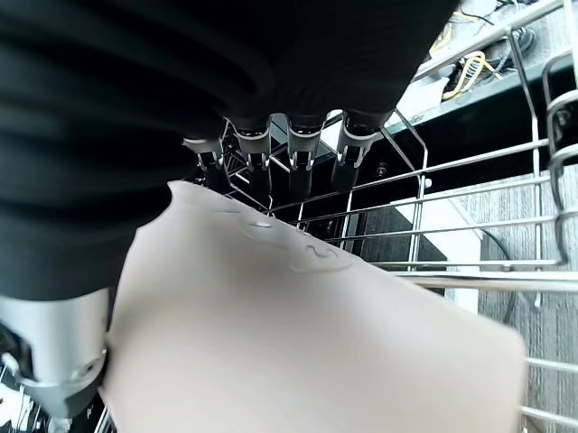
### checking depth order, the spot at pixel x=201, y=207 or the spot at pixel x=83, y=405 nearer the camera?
Pretty sure it's the spot at pixel x=83, y=405.

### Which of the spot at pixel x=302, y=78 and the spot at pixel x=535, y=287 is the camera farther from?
the spot at pixel x=535, y=287

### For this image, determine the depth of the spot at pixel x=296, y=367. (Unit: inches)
Somewhere near 3.9 inches.

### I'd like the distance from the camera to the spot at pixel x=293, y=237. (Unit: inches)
The camera is 5.3 inches from the spot at pixel x=293, y=237.

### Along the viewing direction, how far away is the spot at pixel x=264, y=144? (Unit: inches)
About 5.5 inches from the camera.

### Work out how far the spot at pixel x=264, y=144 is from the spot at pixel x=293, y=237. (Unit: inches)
Close to 1.9 inches.

